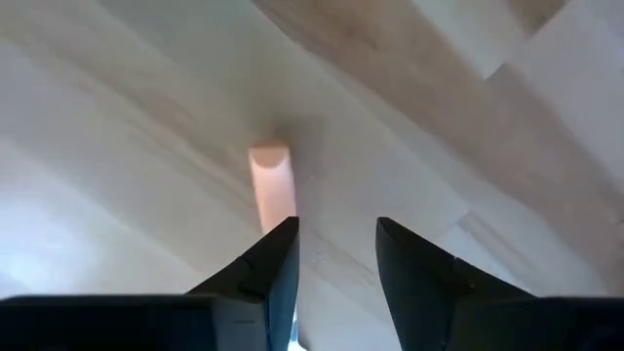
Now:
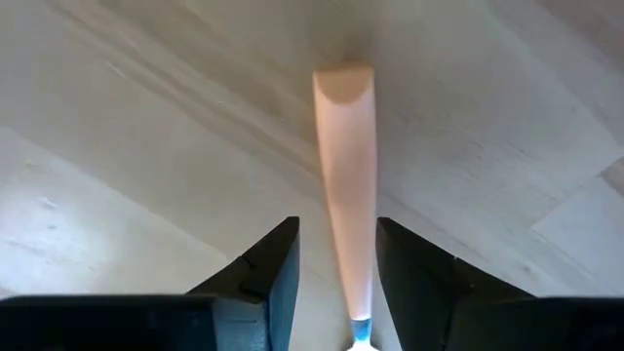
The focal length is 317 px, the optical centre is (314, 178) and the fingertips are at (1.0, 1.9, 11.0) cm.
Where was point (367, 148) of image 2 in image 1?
[288, 199]
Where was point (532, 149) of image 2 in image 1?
[408, 205]
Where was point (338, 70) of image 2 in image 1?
[264, 147]
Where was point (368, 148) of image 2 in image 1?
[288, 199]
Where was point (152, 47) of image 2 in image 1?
[139, 112]
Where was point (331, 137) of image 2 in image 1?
[261, 191]
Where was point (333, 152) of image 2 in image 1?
[265, 201]
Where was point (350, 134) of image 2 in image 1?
[275, 189]
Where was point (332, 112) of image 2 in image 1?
[261, 174]
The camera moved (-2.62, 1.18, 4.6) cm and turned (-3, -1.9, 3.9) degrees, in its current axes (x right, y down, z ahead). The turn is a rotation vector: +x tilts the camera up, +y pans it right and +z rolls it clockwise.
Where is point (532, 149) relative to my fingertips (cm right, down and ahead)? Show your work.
In image 1: (408, 205)
Lens distortion: small
Without the rotation = (408, 205) rotated by (3, 1.9, -3.9) degrees = (420, 182)
Disparity in x = 420 - 532 = -112 px
Pixels from centre = 420 - 314 = 106 px
Depth = (focal length * move right - pixels from centre * move ahead) / disparity = (317 * (-2.62) - 106 * 4.6) / (-112) = (-830.54 - 487.6) / (-112) = -1318.14 / (-112) = 11.8 cm
Right of the camera = (x - centre x) * depth / focal length = (532 - 314) * 11.8 / 317 = 8.1 cm
Down from the camera = (y - centre y) * depth / focal length = (149 - 178) * 11.8 / 317 = -1.1 cm
From the fingertips = (right, down, depth) - fingertips = (8.1, -1.1, 11.8) - (1.0, 1.9, 11.0) = (7.1, -3.0, 0.8) cm
Between the fingers? no
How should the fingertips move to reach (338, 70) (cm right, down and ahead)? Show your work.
In image 1: (264, 147)
Lens distortion: small
Without the rotation = (264, 147) rotated by (3, 1.9, -3.9) degrees = (272, 133)
Disparity in x = 272 - 338 = -66 px
Pixels from centre = 272 - 314 = -42 px
Depth = (focal length * move right - pixels from centre * move ahead) / disparity = (317 * (-2.62) - (-42) * 4.6) / (-66) = (-830.54 - (-193.2)) / (-66) = -637.34 / (-66) = 9.7 cm
Right of the camera = (x - centre x) * depth / focal length = (338 - 314) * 9.7 / 317 = 0.7 cm
Down from the camera = (y - centre y) * depth / focal length = (70 - 178) * 9.7 / 317 = -3.3 cm
From the fingertips = (right, down, depth) - fingertips = (0.7, -3.3, 9.7) - (1.0, 1.9, 11.0) = (-0.3, -5.2, -1.3) cm
Between the fingers? no
